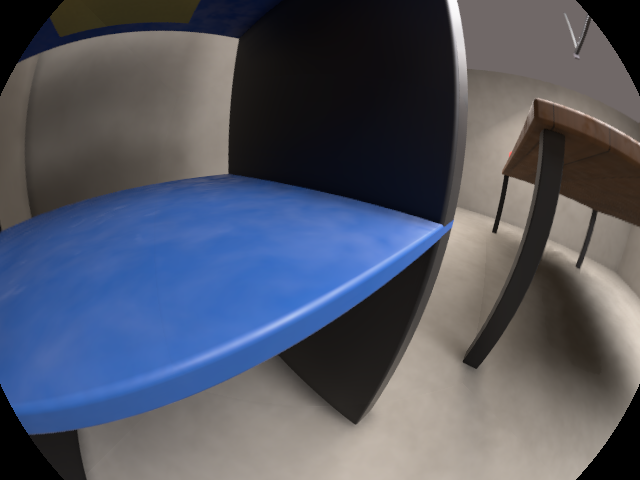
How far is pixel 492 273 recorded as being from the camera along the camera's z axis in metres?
1.00

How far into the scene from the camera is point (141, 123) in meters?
0.54

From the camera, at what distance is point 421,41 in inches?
4.68

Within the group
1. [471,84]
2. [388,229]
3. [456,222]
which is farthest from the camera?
[471,84]

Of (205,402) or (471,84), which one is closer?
(205,402)

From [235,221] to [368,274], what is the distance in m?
0.10

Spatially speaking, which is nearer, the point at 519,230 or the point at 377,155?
the point at 377,155

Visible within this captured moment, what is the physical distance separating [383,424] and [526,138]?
83.8 cm

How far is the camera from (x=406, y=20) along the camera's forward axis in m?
0.12

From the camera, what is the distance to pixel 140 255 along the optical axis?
80mm

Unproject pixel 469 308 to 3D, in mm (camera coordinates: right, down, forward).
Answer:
(647, 297, 723)

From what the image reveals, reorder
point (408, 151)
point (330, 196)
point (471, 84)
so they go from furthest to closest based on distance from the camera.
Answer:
point (471, 84)
point (330, 196)
point (408, 151)

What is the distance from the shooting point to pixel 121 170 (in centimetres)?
54.4

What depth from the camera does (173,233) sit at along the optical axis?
110 millimetres

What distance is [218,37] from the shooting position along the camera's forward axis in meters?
0.57

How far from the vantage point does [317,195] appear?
0.780 ft

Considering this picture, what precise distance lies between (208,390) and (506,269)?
1.72 meters

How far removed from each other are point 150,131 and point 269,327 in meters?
0.97

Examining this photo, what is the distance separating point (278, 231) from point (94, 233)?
156 millimetres

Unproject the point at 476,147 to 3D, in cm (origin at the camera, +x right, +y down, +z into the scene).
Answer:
(261.0, -154.3, 261.2)

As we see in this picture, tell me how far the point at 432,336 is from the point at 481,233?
1822mm

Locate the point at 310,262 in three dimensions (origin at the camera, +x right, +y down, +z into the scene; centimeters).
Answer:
(-0.4, 1.0, 9.0)

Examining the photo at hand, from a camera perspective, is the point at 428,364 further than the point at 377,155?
Yes
